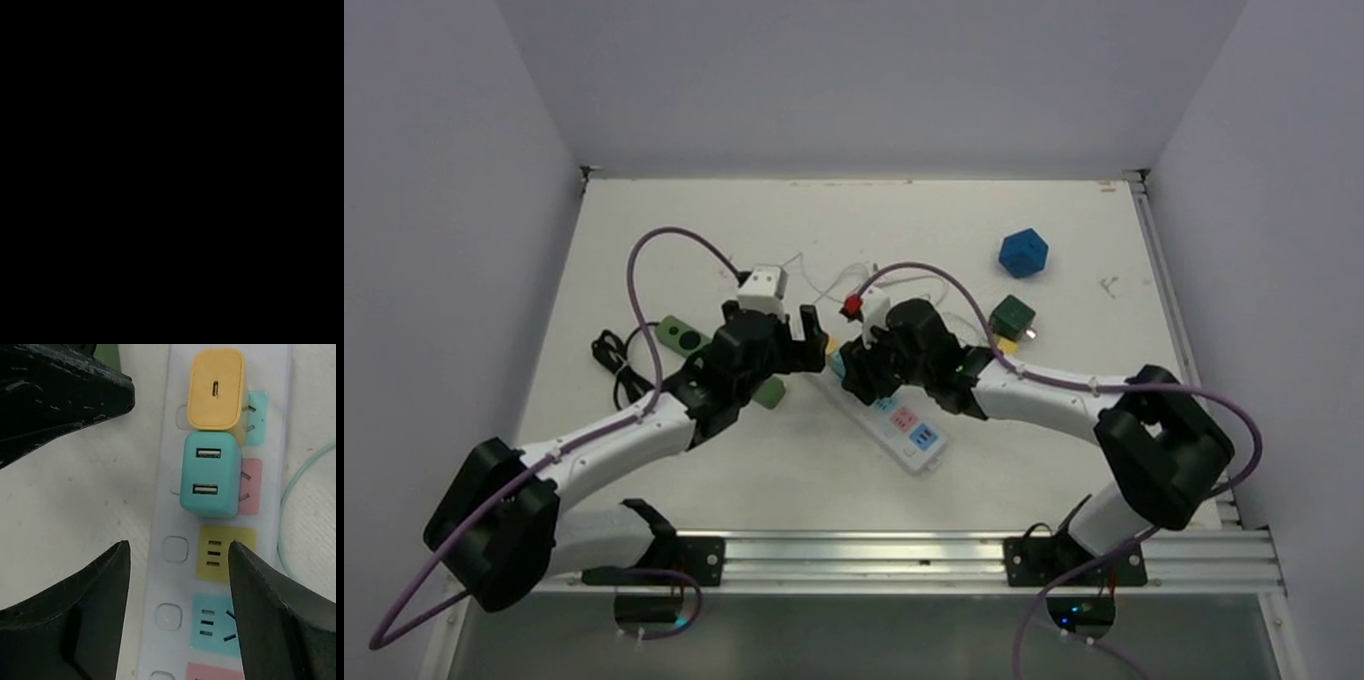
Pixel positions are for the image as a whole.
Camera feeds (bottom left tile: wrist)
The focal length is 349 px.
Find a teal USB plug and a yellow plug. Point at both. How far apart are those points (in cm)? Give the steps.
Teal USB plug: at (210, 476), depth: about 16.8 cm
Yellow plug: at (217, 389), depth: about 17.3 cm
Difference in the image plane: about 4.4 cm
Depth difference = 17.3 - 16.8 = 0.5 cm
Straight-line distance = sqrt(difference in the image plane^2 + depth difference^2) = sqrt(4.4^2 + 0.5^2) = 4.4 cm
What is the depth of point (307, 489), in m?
0.228
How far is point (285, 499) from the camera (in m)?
0.230
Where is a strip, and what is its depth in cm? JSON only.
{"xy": [221, 646], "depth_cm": 20.4}
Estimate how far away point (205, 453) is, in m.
0.171
